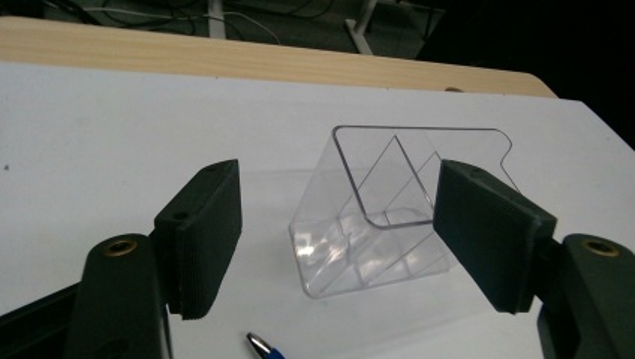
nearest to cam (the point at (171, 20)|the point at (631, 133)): the point at (631, 133)
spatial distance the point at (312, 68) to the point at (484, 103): 23.5 cm
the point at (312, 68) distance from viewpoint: 40.6 cm
